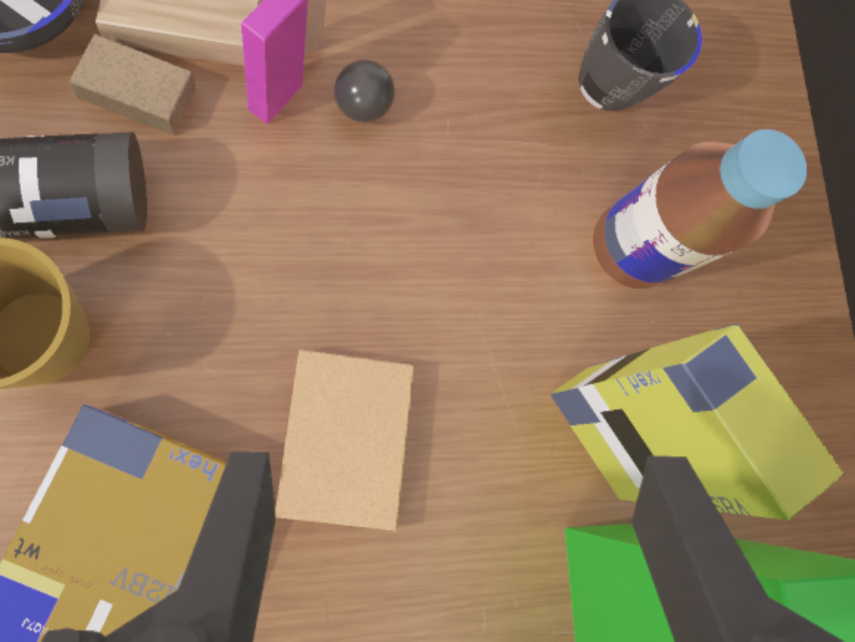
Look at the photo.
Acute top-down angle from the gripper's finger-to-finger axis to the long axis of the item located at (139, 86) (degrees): 19 degrees
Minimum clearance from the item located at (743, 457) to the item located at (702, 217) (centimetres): 5cm
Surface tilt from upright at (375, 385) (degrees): 90 degrees
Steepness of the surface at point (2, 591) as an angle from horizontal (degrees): 0 degrees
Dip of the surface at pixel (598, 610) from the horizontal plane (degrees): 90 degrees
